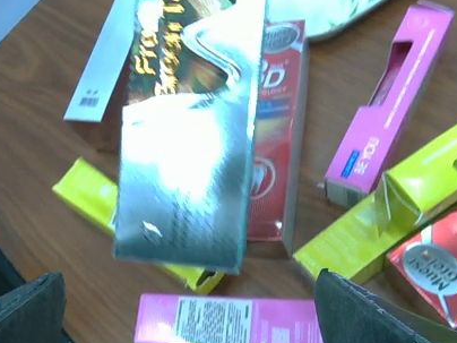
<question>Straight-line check: does the pink carton at (368, 145) lie more than 4 inches from the fingertips?</question>
<answer>yes</answer>
<question>Horizontally, relative to the pink carton at (368, 145), is the red carton at (282, 92) left or right in the picture?</question>
<answer>left</answer>
<question>If the robot picked up the pink carton at (368, 145) and carried it over to the red carton at (282, 92), would it move up or down in the image?</question>
<answer>up</answer>
